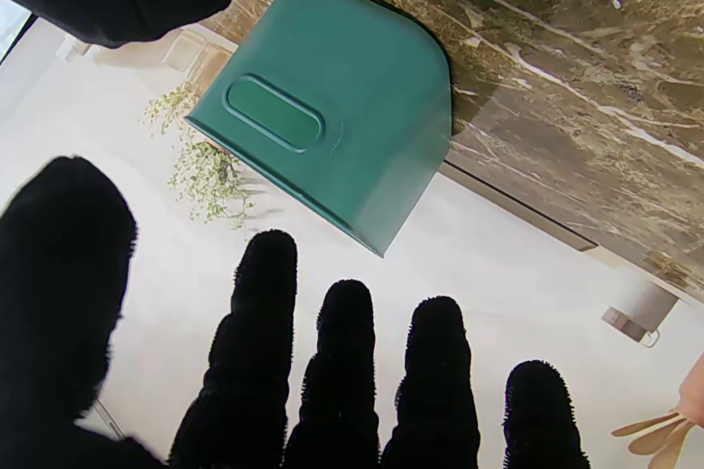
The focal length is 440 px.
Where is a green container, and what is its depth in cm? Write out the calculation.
Pixel: (324, 106)
Opposite edges: (283, 188), (403, 15)
Size in pixels = sqrt((403 - 283)**2 + (188 - 15)**2) = 211 px
True size ~ 14.5 cm
Depth = focal length * true size / size in pixels = 440 * 14.5 / 211 = 30.2 cm
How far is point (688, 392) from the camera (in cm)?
48.9
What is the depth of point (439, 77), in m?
0.32
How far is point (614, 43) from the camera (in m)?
0.21
